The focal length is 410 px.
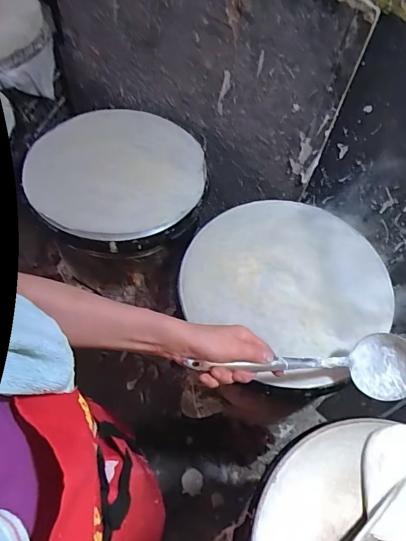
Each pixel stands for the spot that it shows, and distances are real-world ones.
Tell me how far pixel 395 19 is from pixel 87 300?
0.691 m

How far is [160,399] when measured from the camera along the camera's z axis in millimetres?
1562

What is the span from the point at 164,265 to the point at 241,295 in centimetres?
28.9

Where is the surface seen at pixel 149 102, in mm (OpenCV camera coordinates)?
(-151, -474, 1170)

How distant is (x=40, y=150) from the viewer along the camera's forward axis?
872mm

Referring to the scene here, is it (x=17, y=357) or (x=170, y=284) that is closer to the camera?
(x=17, y=357)

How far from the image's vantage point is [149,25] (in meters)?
0.976

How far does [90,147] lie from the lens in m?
0.916

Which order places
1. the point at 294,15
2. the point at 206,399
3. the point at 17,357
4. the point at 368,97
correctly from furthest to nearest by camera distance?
1. the point at 206,399
2. the point at 368,97
3. the point at 294,15
4. the point at 17,357

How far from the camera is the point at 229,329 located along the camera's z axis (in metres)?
0.550

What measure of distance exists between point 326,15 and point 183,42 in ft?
1.169

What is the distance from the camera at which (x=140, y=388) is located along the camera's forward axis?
1.630 meters

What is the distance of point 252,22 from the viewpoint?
794 millimetres

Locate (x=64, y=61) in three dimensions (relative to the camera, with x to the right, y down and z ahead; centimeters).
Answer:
(-46.1, -69.7, 138.1)

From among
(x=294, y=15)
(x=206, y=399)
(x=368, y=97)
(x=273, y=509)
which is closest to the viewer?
(x=273, y=509)

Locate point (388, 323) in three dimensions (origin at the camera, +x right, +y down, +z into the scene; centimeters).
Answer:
(33.6, 9.6, 75.2)

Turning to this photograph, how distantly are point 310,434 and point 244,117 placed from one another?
699 millimetres

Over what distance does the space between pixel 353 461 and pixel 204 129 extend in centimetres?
84.3

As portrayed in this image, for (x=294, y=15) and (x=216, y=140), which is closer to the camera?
(x=294, y=15)

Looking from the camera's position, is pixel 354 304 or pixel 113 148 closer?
pixel 354 304

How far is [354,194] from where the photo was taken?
3.150 feet

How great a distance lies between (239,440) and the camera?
59.88 inches
